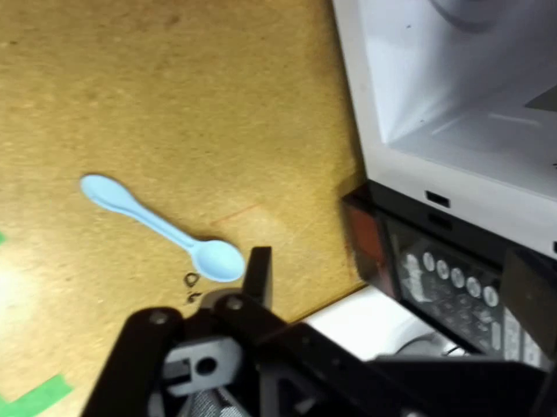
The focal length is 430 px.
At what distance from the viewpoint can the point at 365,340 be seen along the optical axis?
1.581 ft

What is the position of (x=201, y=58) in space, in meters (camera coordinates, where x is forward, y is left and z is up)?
(0.294, 0.052, 0.102)

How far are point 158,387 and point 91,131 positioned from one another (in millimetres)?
228

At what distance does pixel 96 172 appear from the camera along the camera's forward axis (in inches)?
11.35

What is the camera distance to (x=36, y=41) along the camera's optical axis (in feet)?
0.821

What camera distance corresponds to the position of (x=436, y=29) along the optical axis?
1.018 ft

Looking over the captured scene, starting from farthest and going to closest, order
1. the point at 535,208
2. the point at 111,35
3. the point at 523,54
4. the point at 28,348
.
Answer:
the point at 523,54
the point at 28,348
the point at 111,35
the point at 535,208

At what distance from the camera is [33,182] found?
27.4 cm

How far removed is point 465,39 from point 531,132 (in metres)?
0.093

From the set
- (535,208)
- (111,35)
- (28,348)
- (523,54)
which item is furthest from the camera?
(523,54)

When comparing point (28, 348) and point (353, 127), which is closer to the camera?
point (28, 348)

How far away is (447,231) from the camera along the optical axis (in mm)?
295

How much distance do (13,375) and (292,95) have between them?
285 mm

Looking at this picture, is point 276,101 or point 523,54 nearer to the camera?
point 276,101

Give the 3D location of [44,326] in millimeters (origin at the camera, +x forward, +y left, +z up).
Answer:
(308, 161, -82)

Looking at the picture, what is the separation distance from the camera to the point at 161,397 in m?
0.090

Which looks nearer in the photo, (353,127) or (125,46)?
(125,46)

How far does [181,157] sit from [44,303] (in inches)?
5.34

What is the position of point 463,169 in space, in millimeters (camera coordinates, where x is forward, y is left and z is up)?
(276, -124, 26)

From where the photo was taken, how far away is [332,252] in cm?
41.7

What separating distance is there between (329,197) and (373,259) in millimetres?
70

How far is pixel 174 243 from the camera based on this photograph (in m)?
0.332

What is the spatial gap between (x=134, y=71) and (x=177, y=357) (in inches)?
8.75
